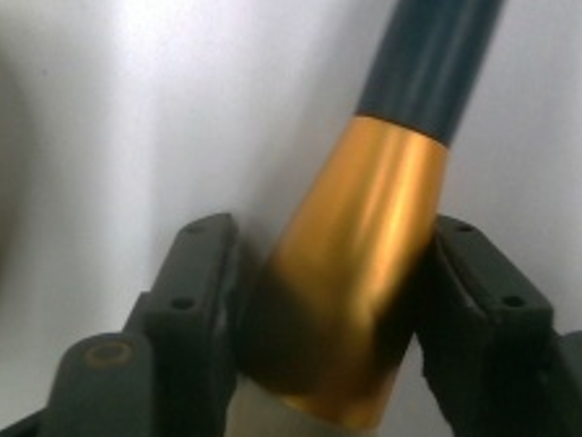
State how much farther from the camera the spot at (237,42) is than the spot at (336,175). Around 2.2cm deeper.
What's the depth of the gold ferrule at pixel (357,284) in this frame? Roughly 7.8cm from the viewpoint.
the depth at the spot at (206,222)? I'd say 10.3cm.
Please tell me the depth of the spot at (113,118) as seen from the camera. Depth: 10.3cm.
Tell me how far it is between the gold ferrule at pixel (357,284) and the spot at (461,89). roughly 3.1cm
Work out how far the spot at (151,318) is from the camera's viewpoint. 6.7cm.
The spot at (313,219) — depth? 8.1cm.
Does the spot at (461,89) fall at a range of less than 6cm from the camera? No.
